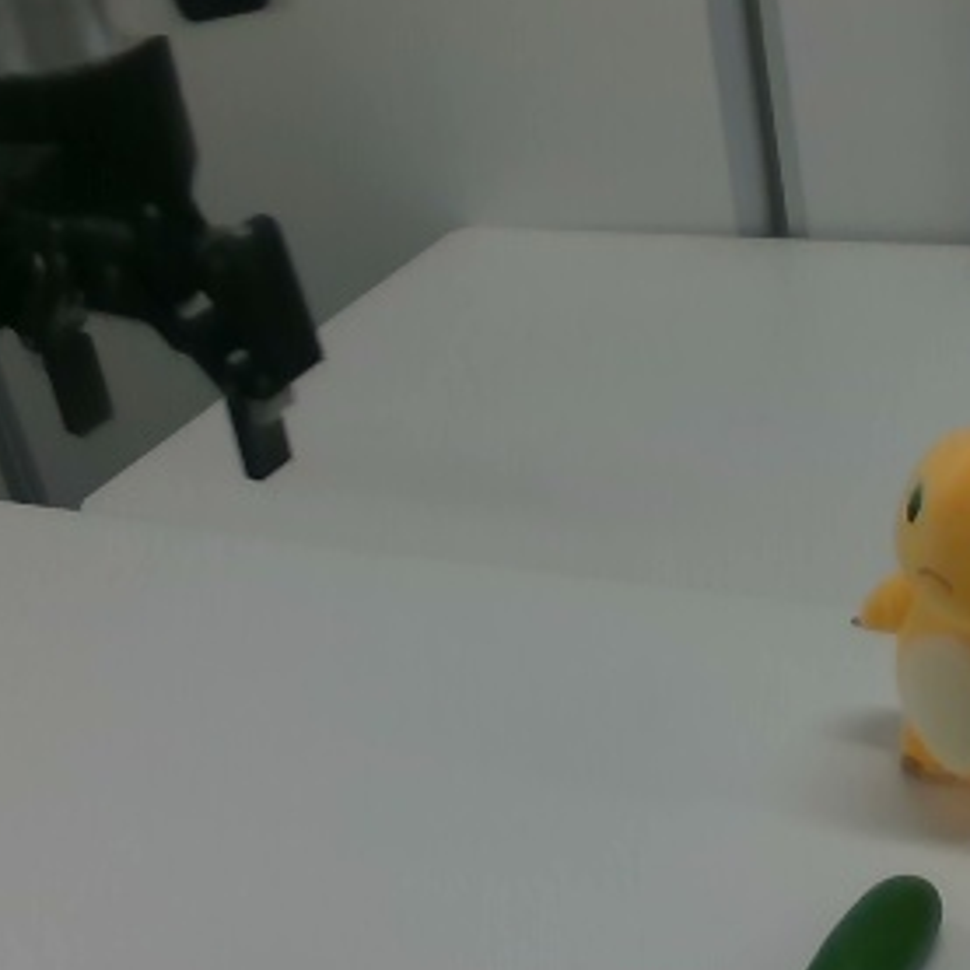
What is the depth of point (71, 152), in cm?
73.3
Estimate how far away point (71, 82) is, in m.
0.742
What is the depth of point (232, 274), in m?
0.756
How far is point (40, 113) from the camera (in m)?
0.724
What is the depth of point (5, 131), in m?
0.732
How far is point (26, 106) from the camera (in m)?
0.722
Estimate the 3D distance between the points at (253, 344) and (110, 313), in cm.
7.1
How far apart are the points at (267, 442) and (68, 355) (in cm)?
10.1
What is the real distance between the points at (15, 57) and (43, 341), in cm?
14.9
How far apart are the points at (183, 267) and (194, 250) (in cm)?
0.8
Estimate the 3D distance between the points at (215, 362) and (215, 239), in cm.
4.9
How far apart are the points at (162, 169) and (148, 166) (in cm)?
0.6
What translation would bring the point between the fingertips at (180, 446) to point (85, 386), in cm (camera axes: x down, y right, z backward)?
-2.5, -4.0, -0.8
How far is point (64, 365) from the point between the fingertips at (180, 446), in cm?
5.5
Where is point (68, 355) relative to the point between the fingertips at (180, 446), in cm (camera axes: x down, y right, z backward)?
-3.6, -4.3, 0.5
